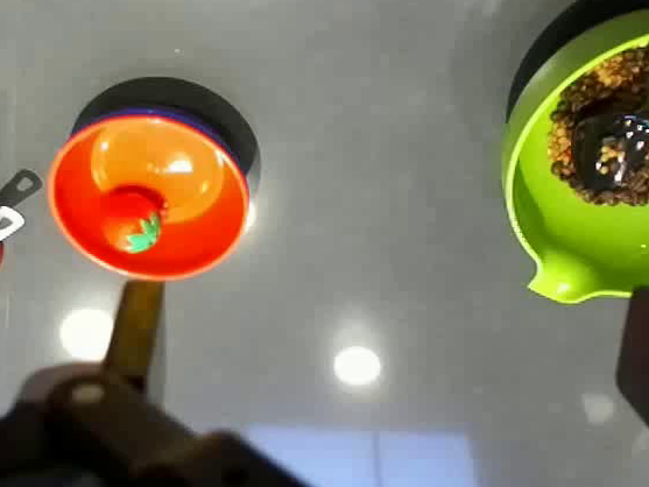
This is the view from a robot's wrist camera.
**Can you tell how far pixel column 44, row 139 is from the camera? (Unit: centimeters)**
About 60.4cm

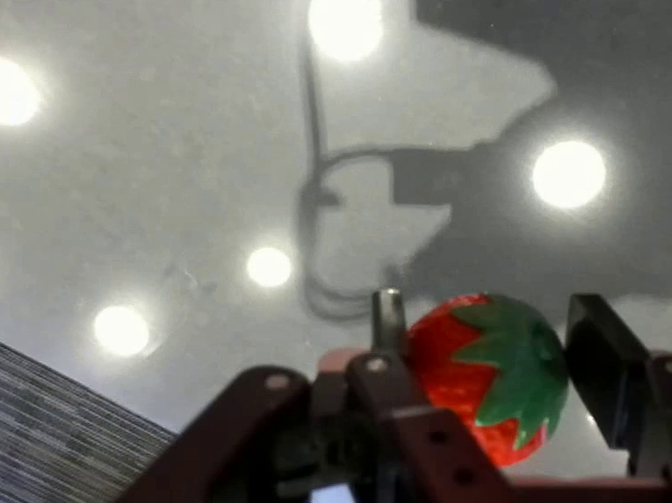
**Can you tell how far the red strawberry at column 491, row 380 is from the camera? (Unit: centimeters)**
About 14.8cm

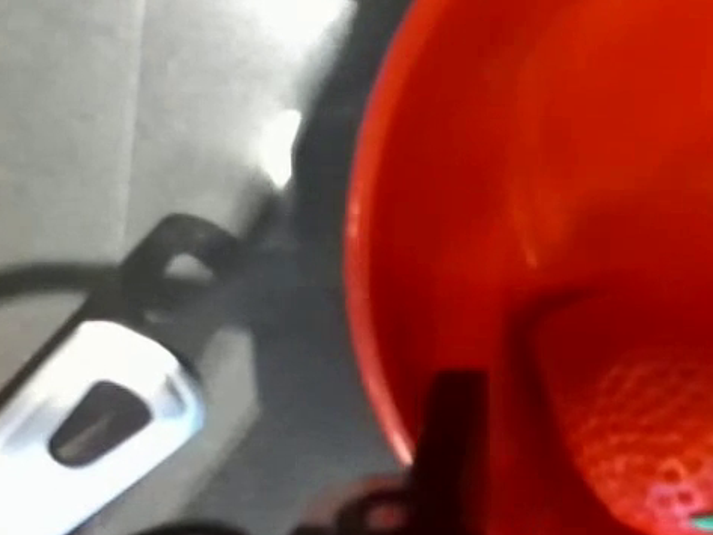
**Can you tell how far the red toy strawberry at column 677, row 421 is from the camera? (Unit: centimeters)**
About 16.1cm

